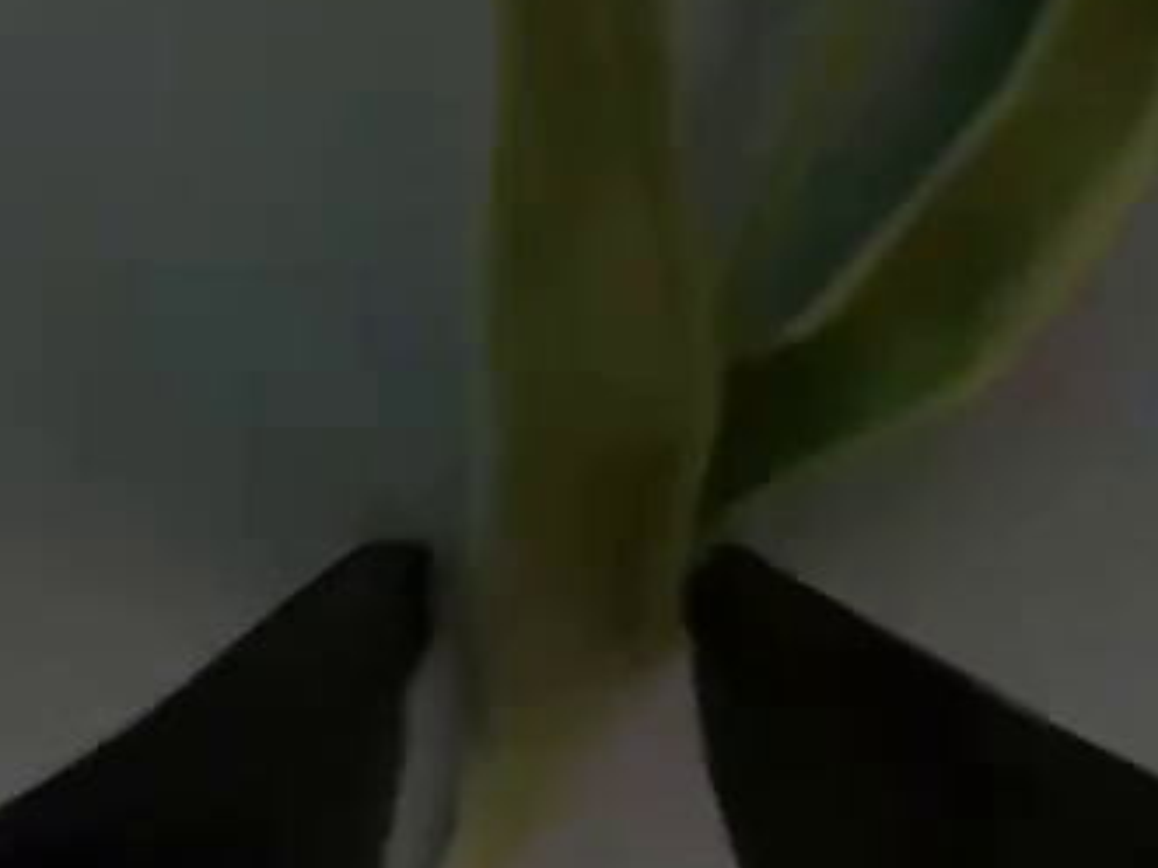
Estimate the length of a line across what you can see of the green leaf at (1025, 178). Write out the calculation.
Actual size: about 1.4 cm
Edges: (963, 129), (1106, 242)
Size in the image = sqrt((1106 - 963)^2 + (242 - 129)^2) = 182 px
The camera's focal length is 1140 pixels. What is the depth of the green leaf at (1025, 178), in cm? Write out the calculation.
Depth = focal length * actual size / size in the image = 1140 * 1.4 / 182 = 8.8 cm
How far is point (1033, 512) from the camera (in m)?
0.100
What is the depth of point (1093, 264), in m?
0.088
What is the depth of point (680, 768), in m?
0.106
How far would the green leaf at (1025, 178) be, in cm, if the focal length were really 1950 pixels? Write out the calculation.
Depth = focal length * actual size / size in the image = 1950 * 1.4 / 182 = 15.0 cm
